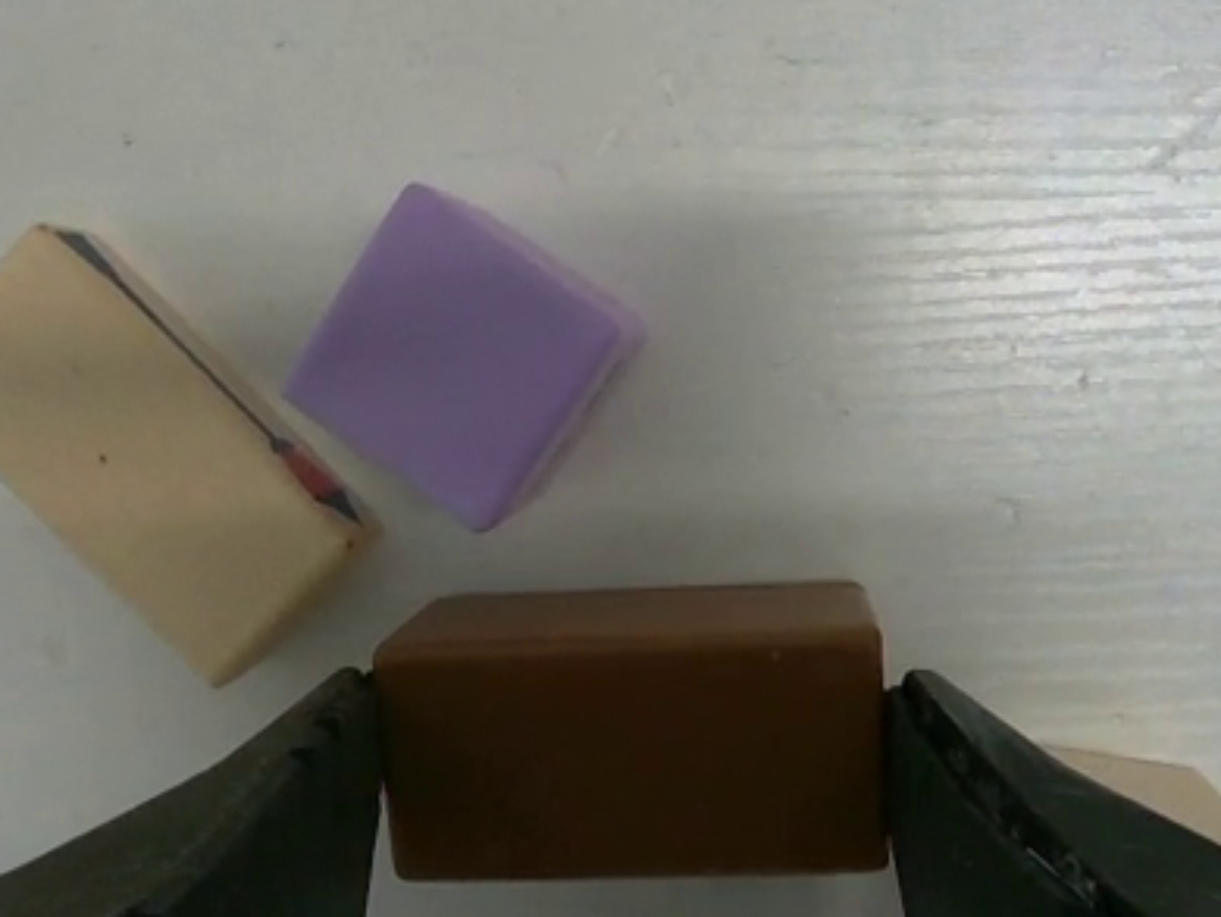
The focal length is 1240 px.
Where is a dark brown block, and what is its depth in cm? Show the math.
Location: (577, 733)
Edge pixels: (388, 738), (882, 726)
Apparent size = sqrt((882 - 388)**2 + (738 - 726)**2) = 494 px
Physical size ~ 5.7 cm
Depth = focal length * physical size / apparent size = 1240 * 5.7 / 494 = 14.3 cm
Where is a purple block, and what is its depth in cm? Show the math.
Location: (458, 358)
Edge pixels: (349, 281), (571, 433)
Apparent size = sqrt((571 - 349)**2 + (433 - 281)**2) = 269 px
Physical size ~ 3.0 cm
Depth = focal length * physical size / apparent size = 1240 * 3.0 / 269 = 13.8 cm
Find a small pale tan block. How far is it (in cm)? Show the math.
Location: (173, 480)
Edge pixels: (60, 533), (221, 367)
Apparent size = sqrt((221 - 60)**2 + (533 - 367)**2) = 231 px
Physical size ~ 3.1 cm
Depth = focal length * physical size / apparent size = 1240 * 3.1 / 231 = 16.6 cm
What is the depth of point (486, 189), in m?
0.17
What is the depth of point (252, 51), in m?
0.17
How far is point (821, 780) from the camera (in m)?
0.14
